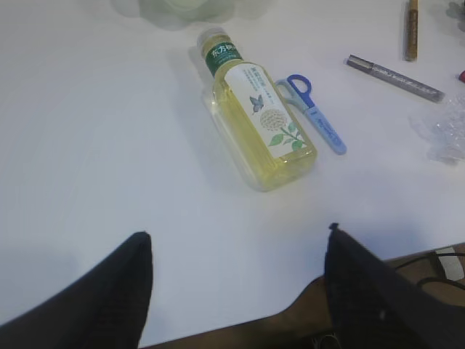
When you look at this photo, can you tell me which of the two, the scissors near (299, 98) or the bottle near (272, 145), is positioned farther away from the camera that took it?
The scissors

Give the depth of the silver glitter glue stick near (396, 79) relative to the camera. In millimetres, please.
469 millimetres

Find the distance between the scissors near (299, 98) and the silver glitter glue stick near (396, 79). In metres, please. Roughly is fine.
0.13 metres

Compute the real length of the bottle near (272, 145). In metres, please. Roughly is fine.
0.21 metres

